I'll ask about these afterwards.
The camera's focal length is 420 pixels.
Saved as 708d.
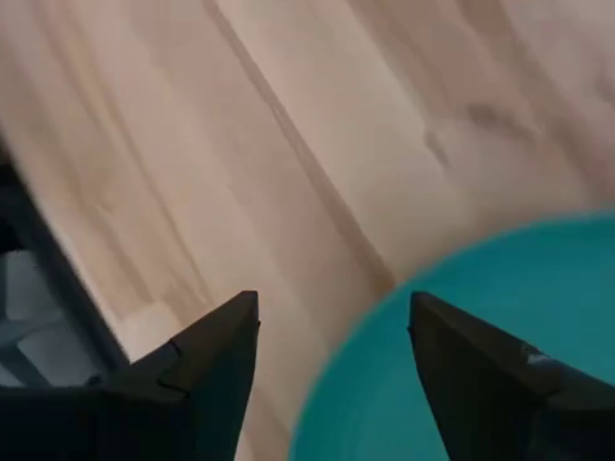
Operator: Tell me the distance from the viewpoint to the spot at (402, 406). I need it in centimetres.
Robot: 19
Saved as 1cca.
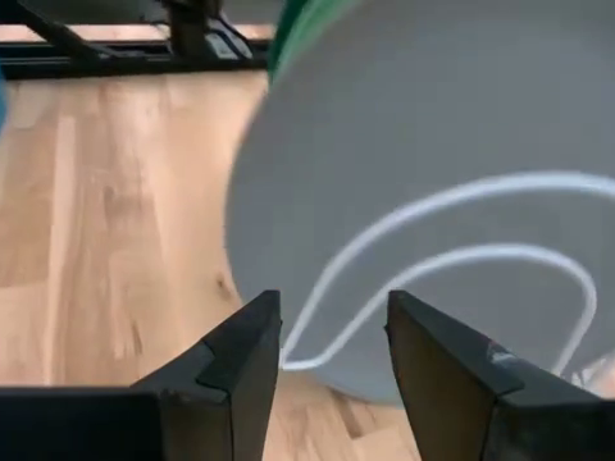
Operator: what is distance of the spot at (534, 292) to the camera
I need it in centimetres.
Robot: 21
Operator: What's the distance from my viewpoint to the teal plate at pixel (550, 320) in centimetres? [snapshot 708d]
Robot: 18
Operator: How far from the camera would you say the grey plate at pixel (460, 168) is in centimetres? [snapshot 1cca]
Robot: 19
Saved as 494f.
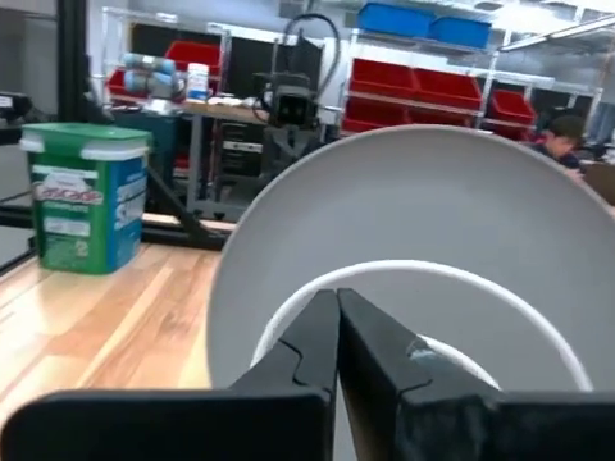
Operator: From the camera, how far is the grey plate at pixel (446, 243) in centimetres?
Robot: 24
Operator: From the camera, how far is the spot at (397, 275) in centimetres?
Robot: 20
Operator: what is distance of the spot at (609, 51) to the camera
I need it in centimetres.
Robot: 433
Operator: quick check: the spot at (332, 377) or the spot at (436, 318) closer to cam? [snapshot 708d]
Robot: spot at (436, 318)
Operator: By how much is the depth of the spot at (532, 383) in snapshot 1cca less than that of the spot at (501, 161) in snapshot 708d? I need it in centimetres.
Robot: 12
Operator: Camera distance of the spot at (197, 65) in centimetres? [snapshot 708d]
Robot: 20
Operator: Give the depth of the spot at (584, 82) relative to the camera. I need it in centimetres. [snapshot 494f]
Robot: 442
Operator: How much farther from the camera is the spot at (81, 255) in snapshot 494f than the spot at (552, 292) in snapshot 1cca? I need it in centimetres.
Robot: 34
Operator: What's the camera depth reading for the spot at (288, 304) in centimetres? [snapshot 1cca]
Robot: 23
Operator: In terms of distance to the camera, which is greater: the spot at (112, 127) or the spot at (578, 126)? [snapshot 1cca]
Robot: spot at (112, 127)
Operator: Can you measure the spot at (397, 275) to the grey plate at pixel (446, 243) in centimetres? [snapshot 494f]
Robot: 6
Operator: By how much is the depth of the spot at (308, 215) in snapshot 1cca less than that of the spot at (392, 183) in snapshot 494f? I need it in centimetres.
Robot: 5
